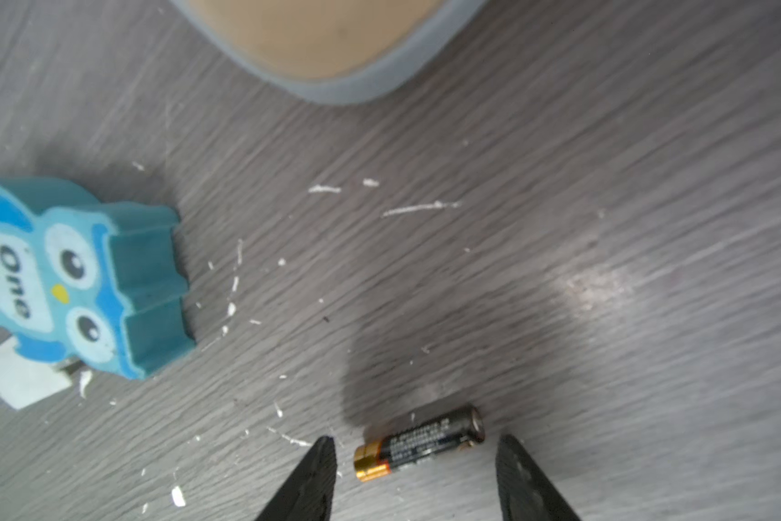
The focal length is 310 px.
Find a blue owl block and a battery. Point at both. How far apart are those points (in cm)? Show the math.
Blue owl block: at (92, 286), depth ≈ 8.6 cm
Battery: at (454, 430), depth ≈ 8.7 cm
Offset in the image plane ≈ 10.9 cm
Depth offset = 8.7 − 8.6 = 0.1 cm
Distance = √(offset in the image plane² + depth offset²) = √(10.9² + 0.1²) = 10.9 cm
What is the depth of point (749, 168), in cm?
6.4
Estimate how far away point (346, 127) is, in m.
0.078
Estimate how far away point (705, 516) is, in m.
0.087
